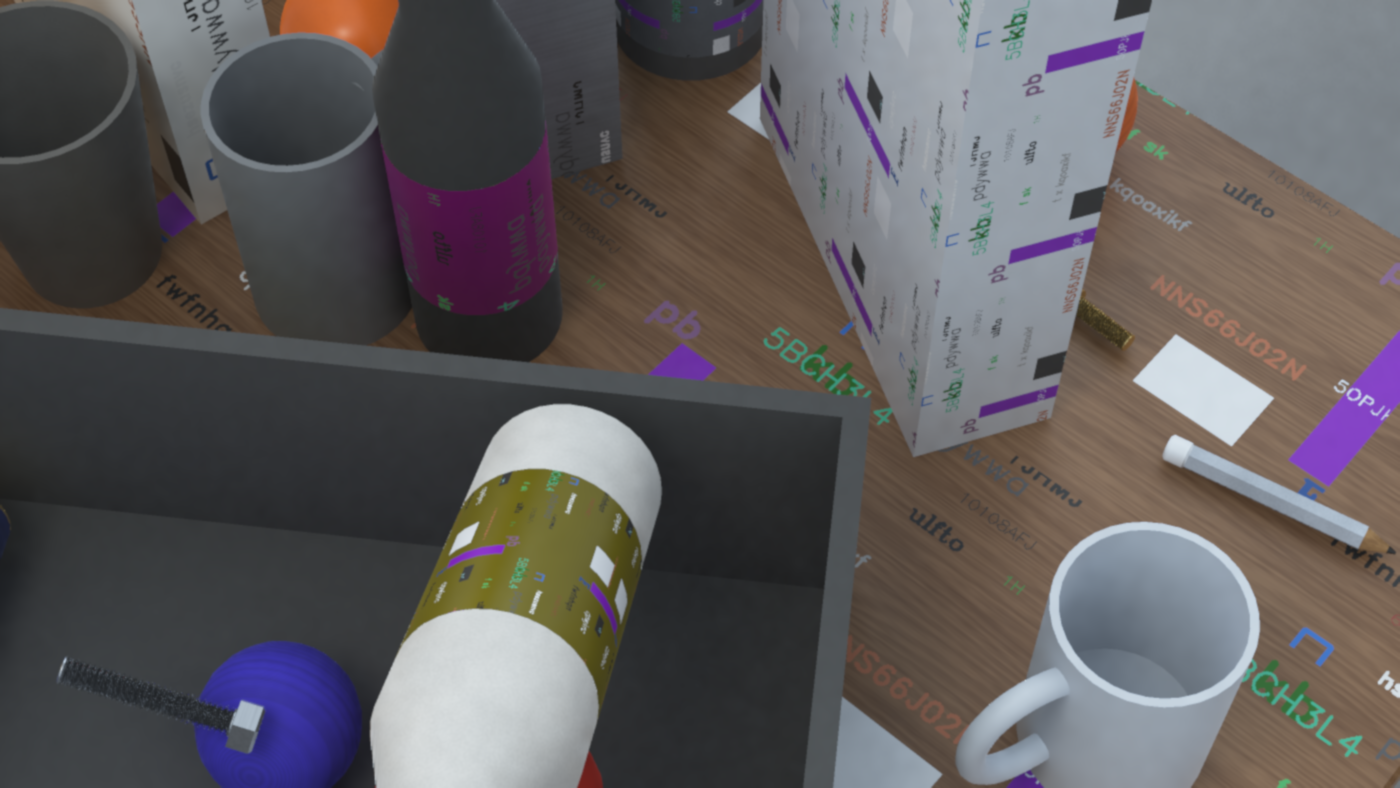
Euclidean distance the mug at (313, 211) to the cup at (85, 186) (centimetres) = 9.1
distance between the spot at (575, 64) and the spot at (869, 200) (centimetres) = 14.2
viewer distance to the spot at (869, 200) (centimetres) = 80.8
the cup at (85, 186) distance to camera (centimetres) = 81.6
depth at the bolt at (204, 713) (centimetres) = 70.6
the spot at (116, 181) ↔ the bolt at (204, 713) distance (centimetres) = 23.0
